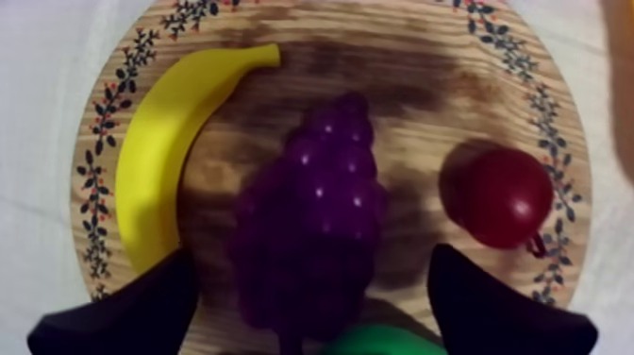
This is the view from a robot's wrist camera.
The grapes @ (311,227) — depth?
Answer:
0.139 m.
